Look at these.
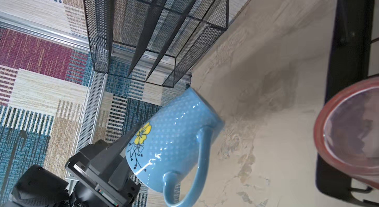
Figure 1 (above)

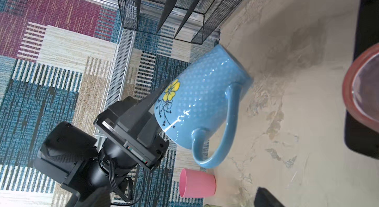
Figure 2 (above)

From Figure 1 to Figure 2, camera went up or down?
down
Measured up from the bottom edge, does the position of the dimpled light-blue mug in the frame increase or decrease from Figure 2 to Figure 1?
decrease
